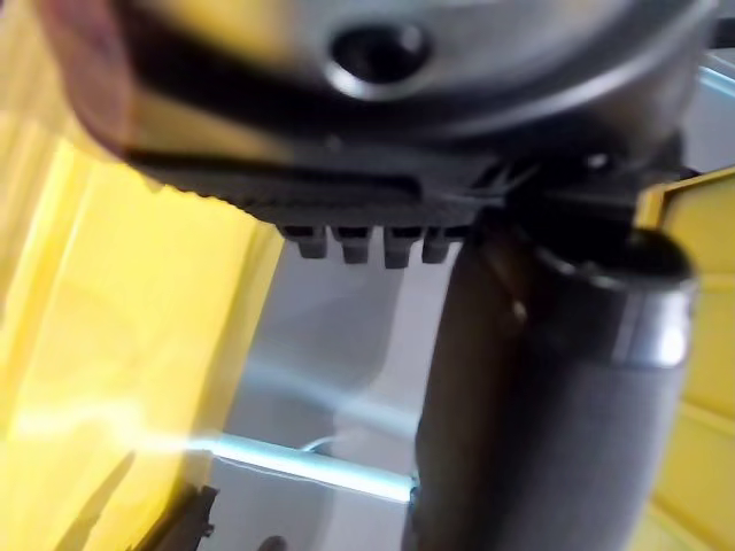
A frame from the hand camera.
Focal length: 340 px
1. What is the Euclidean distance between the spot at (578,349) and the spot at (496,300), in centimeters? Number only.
1.3
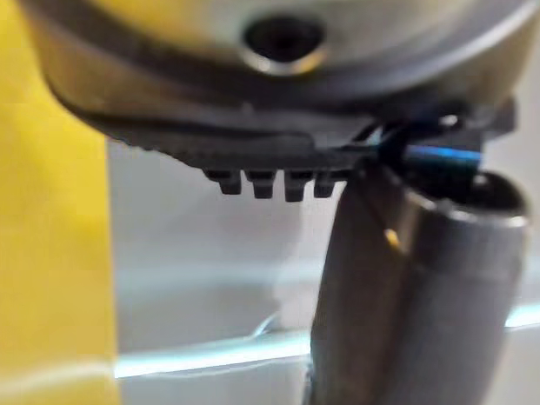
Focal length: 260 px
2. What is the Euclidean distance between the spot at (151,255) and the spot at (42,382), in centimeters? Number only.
8.5
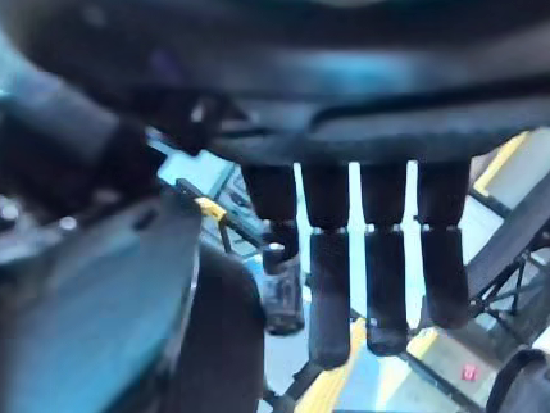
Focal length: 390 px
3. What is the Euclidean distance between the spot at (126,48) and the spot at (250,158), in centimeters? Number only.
3.1
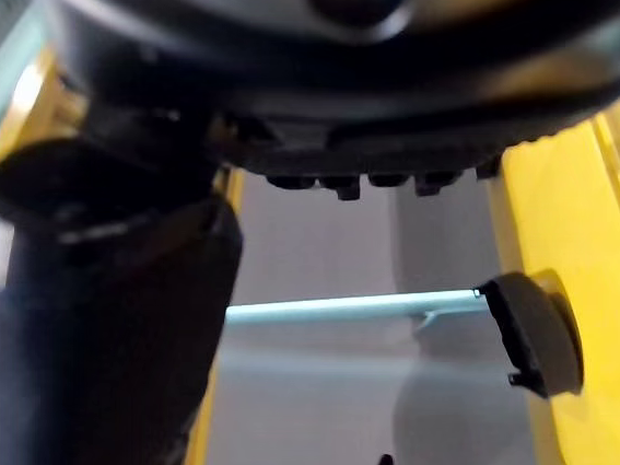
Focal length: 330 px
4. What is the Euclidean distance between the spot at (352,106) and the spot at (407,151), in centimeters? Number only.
1.5
